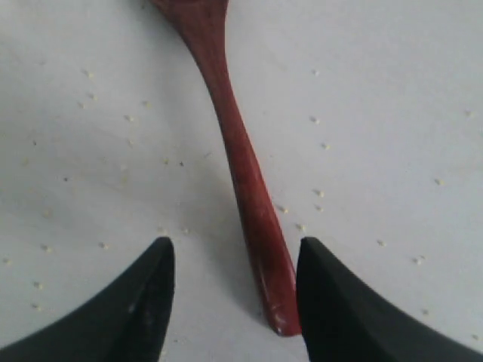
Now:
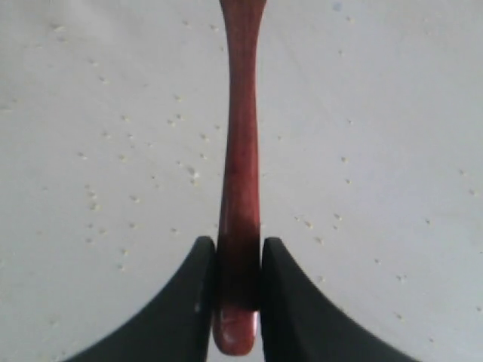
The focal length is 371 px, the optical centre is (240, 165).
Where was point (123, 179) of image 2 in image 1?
[29, 186]
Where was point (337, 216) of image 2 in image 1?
[317, 192]
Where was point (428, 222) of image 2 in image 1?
[436, 182]
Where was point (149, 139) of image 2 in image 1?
[57, 130]
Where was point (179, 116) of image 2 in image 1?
[91, 95]
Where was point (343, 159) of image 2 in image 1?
[313, 119]
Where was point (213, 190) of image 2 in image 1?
[151, 183]
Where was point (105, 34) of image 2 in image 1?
out of view
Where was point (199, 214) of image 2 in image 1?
[137, 217]
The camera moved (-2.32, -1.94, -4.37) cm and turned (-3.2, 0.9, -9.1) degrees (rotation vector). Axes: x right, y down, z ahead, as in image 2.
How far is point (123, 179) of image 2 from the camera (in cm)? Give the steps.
Match in image 1: (29, 186)
Lens distortion: small
With the camera's turn undone = (29, 186) rotated by (3.2, -0.9, 9.1) degrees = (22, 131)
Shift in x = 22 - 123 = -101 px
Pixels from centre = 22 - 240 = -218 px
Depth = (focal length · move right - pixels from centre · move ahead) / shift = (371 · (-2.32) - (-218) · (-4.37)) / (-101) = (-860.72 - 952.66) / (-101) = -1813.38 / (-101) = 18.0 cm
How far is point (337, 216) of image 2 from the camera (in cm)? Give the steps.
Match in image 1: (317, 192)
Lens distortion: small
With the camera's turn undone = (317, 192) rotated by (3.2, -0.9, 9.1) degrees = (307, 183)
Shift in y = 183 - 216 = -33 px
Pixels from centre = 183 - 165 = 18 px
Depth = (focal length · move down - pixels from centre · move ahead) / shift = (371 · (-1.94) - 18 · (-4.37)) / (-33) = (-719.74 - (-78.66)) / (-33) = -641.08 / (-33) = 19.4 cm
